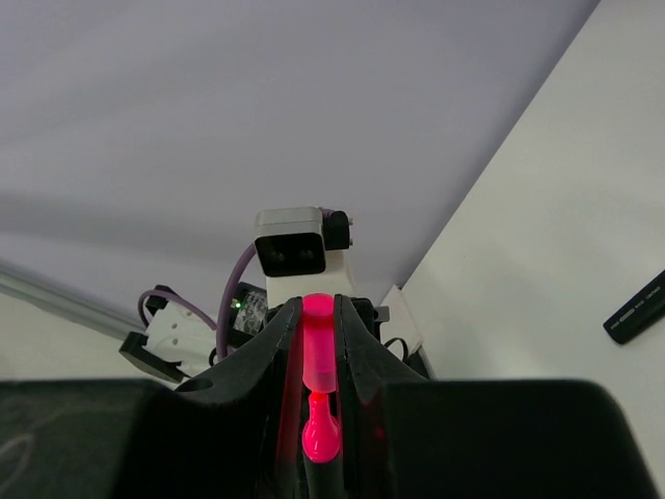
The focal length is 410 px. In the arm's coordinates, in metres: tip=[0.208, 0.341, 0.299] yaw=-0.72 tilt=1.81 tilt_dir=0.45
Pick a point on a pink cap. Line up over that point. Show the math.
Pink cap: at (319, 343)
Spot straight below the gripper: (324, 308)
Gap right in the image ≈ -0.013 m
Gap up in the image ≈ -0.003 m
Image right, in the arm's axes = (cos(yaw), sin(yaw)) = (cos(-0.72), sin(-0.72)) = (0.752, -0.659)
Image up, in the arm's axes = (-sin(yaw), cos(yaw)) = (0.659, 0.752)
Move = gap right × image right + gap up × image up = -0.013 × (0.752, -0.659) + (-0.003) × (0.659, 0.752) = (-0.012, 0.006) m
Goal = tip + move = (0.208, 0.341) + (-0.012, 0.006) = (0.196, 0.347) m
Distance to move = √((-0.012)² + 0.006²) = 0.013 m
Lined up to begin with (within 0.02 m)? 0.013 < 0.02, so yes
